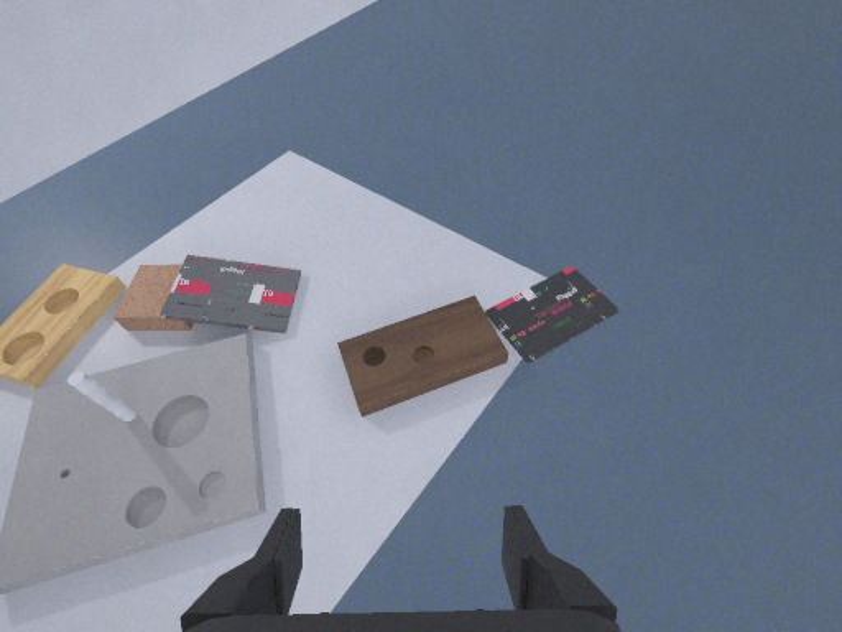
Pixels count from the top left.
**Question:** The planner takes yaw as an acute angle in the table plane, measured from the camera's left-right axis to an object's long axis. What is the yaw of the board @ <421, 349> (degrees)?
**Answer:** 21 degrees

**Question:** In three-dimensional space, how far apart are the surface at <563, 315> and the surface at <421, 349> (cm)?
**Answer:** 11.1 cm

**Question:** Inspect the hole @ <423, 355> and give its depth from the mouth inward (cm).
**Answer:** 0.4 cm

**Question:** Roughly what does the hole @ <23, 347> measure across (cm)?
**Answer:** 2.9 cm

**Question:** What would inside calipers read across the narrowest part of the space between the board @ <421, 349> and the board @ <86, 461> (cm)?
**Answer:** 6.3 cm

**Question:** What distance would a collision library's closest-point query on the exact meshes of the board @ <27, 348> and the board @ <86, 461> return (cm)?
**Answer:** 1.3 cm

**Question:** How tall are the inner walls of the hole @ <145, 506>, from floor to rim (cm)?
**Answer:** 0.6 cm

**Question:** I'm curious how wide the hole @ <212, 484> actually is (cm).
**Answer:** 1.6 cm

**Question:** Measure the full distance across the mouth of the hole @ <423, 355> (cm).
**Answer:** 1.5 cm

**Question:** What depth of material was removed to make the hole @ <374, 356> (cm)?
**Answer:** 0.8 cm

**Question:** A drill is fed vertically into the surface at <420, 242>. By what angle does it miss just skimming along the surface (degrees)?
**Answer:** 90 degrees

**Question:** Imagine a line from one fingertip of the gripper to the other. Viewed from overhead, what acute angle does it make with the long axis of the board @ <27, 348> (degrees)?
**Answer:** 71 degrees

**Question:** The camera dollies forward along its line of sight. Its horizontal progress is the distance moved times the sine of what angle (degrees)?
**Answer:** 36 degrees

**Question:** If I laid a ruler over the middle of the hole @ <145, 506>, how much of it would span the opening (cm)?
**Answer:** 2.3 cm

